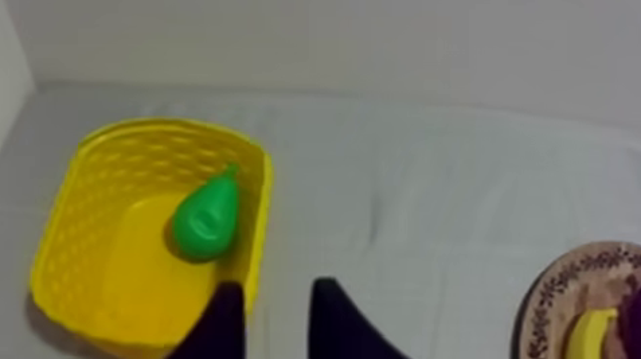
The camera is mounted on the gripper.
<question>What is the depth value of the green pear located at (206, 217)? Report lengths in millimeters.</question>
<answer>approx. 506 millimeters</answer>
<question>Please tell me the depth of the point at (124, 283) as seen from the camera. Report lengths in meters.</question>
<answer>approx. 0.505 meters</answer>
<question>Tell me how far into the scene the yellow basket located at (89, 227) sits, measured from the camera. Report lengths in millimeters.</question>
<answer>approx. 491 millimeters</answer>
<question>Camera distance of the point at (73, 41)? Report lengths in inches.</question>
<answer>approx. 24.8 inches</answer>
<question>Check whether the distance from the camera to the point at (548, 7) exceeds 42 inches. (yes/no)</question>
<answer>no</answer>
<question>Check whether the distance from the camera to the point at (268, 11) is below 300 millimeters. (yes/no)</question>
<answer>no</answer>
